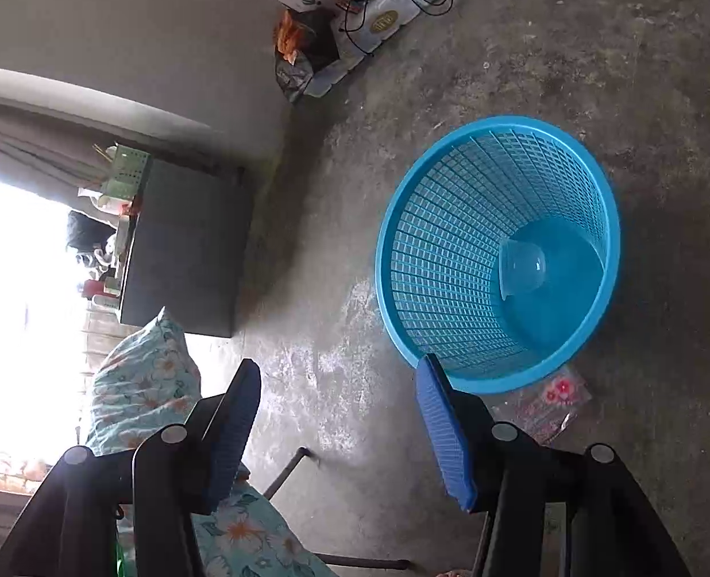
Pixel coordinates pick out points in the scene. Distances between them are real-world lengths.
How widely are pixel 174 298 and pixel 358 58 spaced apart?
0.935 meters

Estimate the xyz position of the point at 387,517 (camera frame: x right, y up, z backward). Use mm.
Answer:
(67, -432, -565)

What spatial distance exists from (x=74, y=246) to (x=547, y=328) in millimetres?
1736

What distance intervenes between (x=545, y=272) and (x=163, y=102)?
112.0 centimetres

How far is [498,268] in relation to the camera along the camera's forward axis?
1.572ft

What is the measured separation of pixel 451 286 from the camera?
1.381ft

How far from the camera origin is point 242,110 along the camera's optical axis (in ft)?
3.465

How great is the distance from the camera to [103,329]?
1.964 meters

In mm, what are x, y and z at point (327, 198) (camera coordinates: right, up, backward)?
(-68, 227, -876)

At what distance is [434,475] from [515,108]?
24.64 inches

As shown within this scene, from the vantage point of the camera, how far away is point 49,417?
1.664 meters

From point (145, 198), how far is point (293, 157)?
0.507m

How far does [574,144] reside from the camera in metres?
0.224

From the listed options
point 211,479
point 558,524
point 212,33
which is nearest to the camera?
point 211,479

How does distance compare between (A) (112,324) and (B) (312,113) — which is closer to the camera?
(B) (312,113)

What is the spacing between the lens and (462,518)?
45.7 cm

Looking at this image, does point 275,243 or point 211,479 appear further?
point 275,243

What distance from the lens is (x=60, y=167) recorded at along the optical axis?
957 millimetres

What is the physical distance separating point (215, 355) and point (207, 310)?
26.1cm

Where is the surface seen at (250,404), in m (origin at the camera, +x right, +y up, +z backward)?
(-0.032, -0.036, -0.103)

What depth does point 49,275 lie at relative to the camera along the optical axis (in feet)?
5.499

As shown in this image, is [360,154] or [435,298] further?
[360,154]

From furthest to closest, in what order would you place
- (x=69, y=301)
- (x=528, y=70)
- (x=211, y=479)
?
1. (x=69, y=301)
2. (x=528, y=70)
3. (x=211, y=479)
